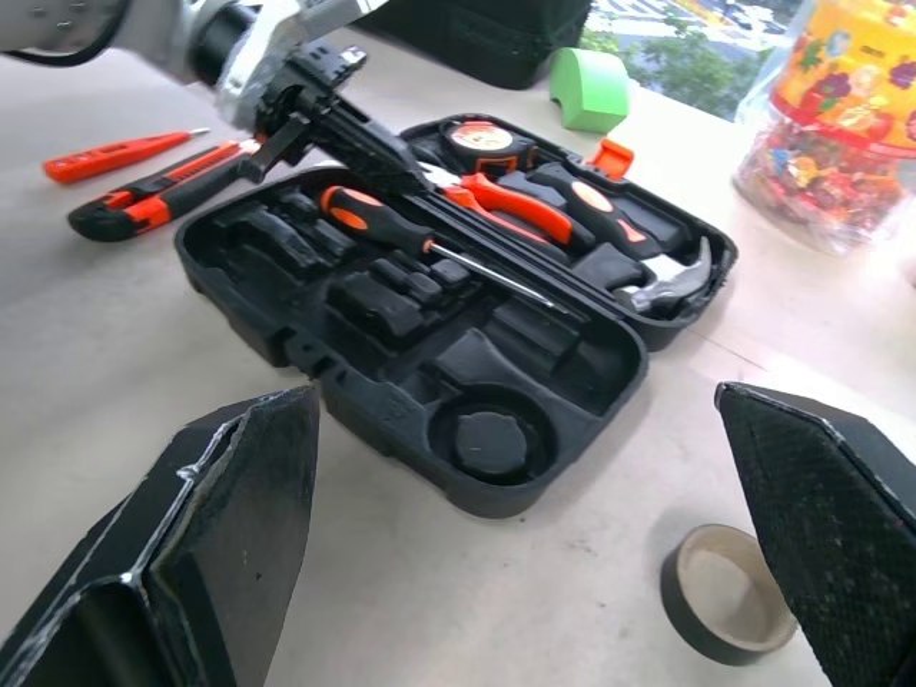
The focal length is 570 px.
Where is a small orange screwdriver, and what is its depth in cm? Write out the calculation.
Location: (120, 153)
Endpoints: (46, 176), (207, 130)
Size in the image = √((207 - 46)² + (176 - 130)²) = 167 px
Actual size ≈ 12.0 cm
Distance from the camera = focal length · actual size / size in the image = 570 · 12.0 / 167 = 41.0 cm
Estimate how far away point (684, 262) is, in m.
0.398
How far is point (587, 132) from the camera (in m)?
0.537
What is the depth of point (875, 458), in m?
0.065
